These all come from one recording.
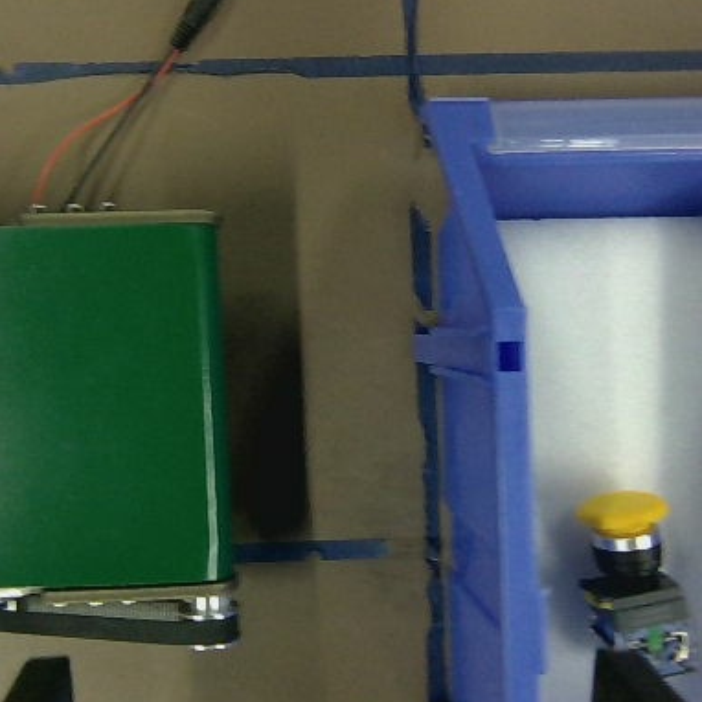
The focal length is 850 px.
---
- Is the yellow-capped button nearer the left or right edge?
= right
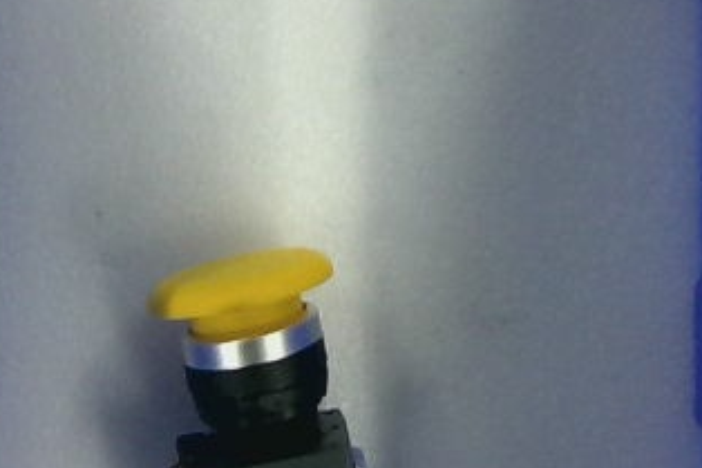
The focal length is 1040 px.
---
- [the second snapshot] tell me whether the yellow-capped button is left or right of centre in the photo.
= left
